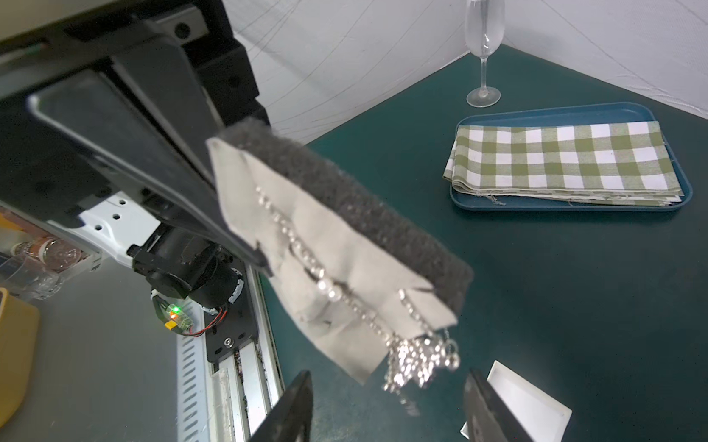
Q1. Checking: how far is the spot at pixel <431, 391> from my camera right now? Tell me briefly.
A1. 0.306 meters.

Q2. I'd like to know the distance between the spot at pixel <577, 17> and the spot at pixel <322, 412>. Tell me briefly.
A2. Estimated: 0.780 meters.

Q3. What's the distance from my viewpoint to the spot at pixel <681, 288>? Answer in a sentence.
A3. The depth is 0.283 meters.

Q4. the spot at pixel <306, 118> vs the spot at pixel <348, 275>, which is further away
Answer in a sentence.
A4. The spot at pixel <306, 118> is farther.

Q5. Compared to the spot at pixel <299, 230>, how much farther from the lens is the spot at pixel <577, 17>? Answer in a sentence.
A5. The spot at pixel <577, 17> is farther by 0.454 meters.

Q6. For this image, is the spot at pixel <322, 412> less than 0.7 meters away from the camera?
A6. yes

